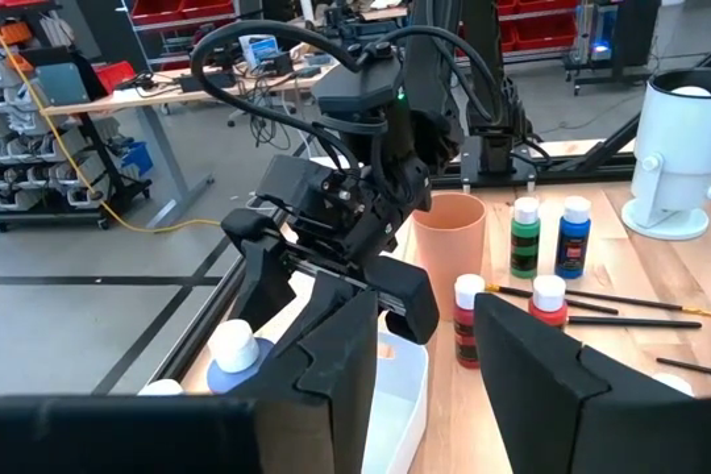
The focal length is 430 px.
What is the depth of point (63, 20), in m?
2.358
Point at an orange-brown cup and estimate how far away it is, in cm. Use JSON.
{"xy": [452, 237], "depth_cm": 44.0}
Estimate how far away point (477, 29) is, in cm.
54.1
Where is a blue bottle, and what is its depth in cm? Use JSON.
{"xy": [574, 228], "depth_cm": 48.6}
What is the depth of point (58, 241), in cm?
267.3
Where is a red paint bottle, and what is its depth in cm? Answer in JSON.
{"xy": [548, 304], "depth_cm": 37.3}
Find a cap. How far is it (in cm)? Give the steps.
Location: (474, 282)
Edges: (459, 305), (475, 275)
Span in pixels = sqrt((475 - 459)**2 + (305 - 275)**2) = 34 px
True span ~ 3.1 cm
Distance from the camera = focal length * true span / span in pixels = 430 * 3.1 / 34 = 39.2 cm
